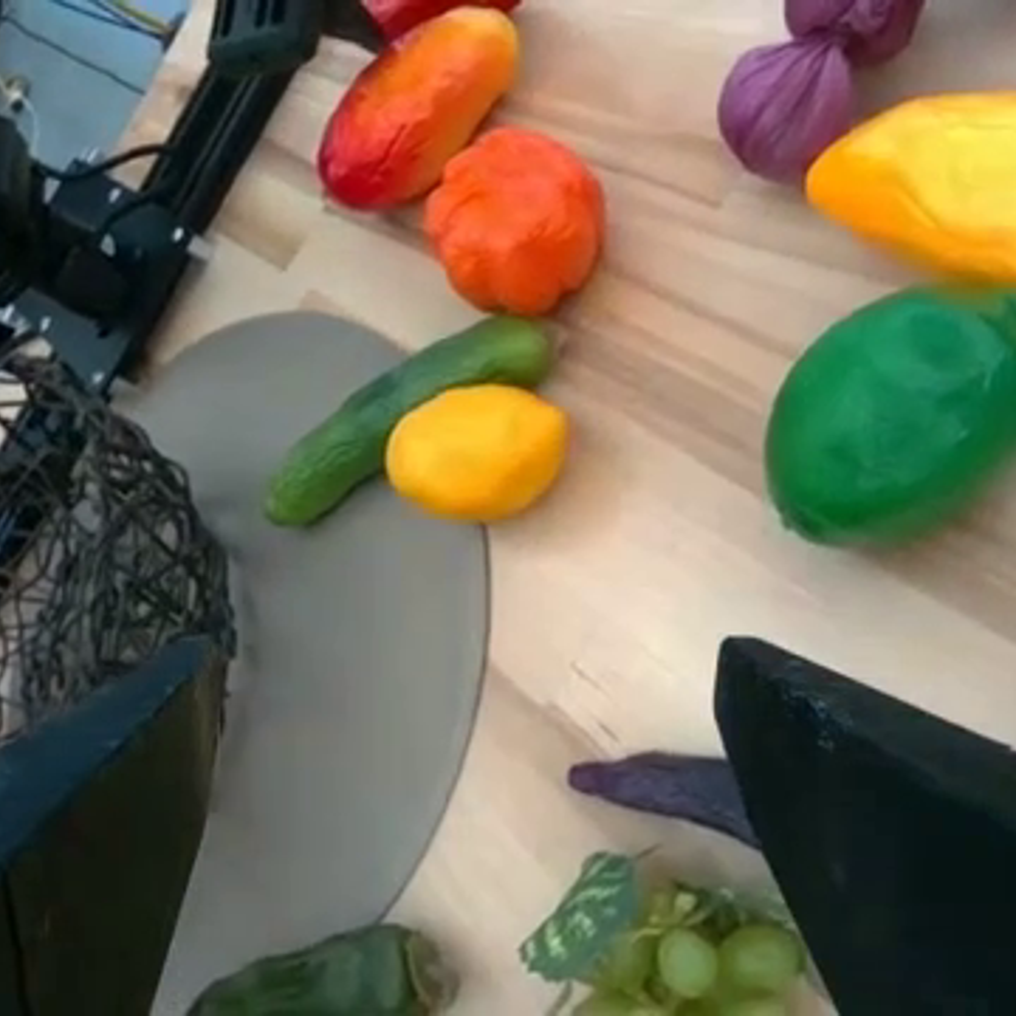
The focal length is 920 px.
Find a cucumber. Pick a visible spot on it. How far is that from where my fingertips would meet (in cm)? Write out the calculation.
Where the fingertips would meet: pixel (479, 671), depth ≈ 10.9 cm
Cucumber: pixel (498, 354), depth ≈ 39.3 cm
Ahead = object depth − fingertip depth = 39.3 − 10.9 = 28.4 cm
Right of the fingertips ≈ 3.5 cm
Down from the fingertips ≈ -8.8 cm
Straight-line distance = √(ahead² + right² + down²) = √(28.4² + 3.5² + (-8.8)²) = 29.9 cm
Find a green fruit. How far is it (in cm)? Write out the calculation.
Pixel: (912, 396)
Edges: (907, 292), (907, 537)
Size in the image = 537 − 292 = 245 px
Actual size ≈ 7.0 cm
Depth = focal length × actual size ÷ size in the image = 920 × 7.0 ÷ 245 = 26.3 cm
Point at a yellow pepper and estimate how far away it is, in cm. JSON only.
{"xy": [1000, 184], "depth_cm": 25.8}
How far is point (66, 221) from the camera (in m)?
0.580
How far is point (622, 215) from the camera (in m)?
0.400
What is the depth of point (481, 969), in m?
0.348
